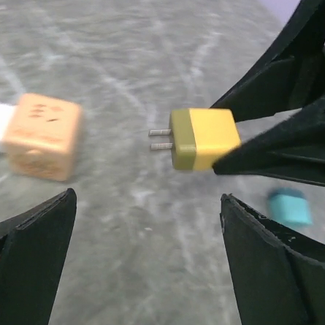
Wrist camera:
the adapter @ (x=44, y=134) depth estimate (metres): 0.240
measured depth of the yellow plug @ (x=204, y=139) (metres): 0.191
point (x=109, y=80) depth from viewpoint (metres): 0.385
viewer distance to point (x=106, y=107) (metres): 0.357
